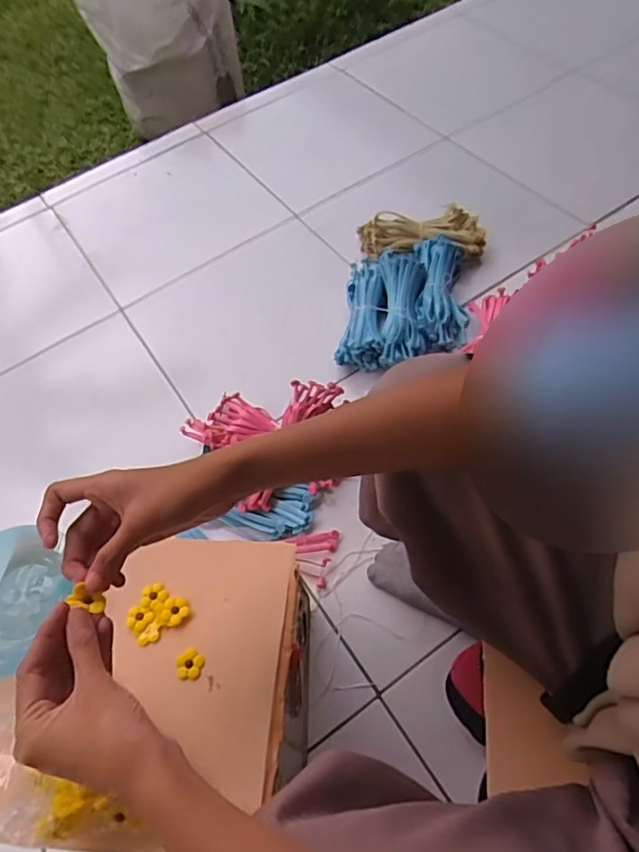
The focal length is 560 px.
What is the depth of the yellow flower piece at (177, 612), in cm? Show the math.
Opposite edges: (175, 597), (175, 628)
True span ≈ 2.7 cm
Apparent span = 628 − 597 = 31 px
Distance from the camera = focal length × true span ÷ apparent span = 560 × 2.7 ÷ 31 = 48.8 cm
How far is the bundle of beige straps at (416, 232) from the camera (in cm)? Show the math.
Opposite edges: (357, 230), (485, 232)
True span ≈ 23.2 cm
Apparent span = √((485 − 357)² + (232 − 230)²) = 128 px
Distance from the camera = focal length × true span ÷ apparent span = 560 × 23.2 ÷ 128 = 101.5 cm
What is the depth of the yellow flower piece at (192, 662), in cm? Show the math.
Opposite edges: (190, 647), (190, 681)
True span ≈ 2.8 cm
Apparent span = 681 − 647 = 34 px
Distance from the camera = focal length × true span ÷ apparent span = 560 × 2.8 ÷ 34 = 46.1 cm
